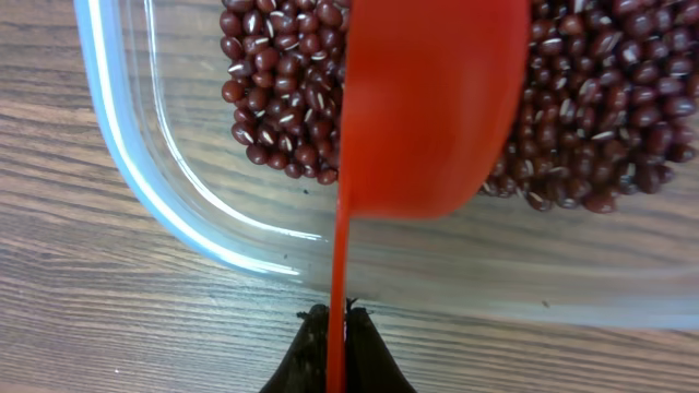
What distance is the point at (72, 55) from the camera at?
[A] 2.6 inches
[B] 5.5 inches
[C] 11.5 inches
B

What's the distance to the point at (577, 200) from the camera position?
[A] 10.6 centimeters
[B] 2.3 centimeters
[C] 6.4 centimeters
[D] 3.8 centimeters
A

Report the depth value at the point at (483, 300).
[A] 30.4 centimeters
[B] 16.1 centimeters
B

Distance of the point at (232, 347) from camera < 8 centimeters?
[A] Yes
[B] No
B

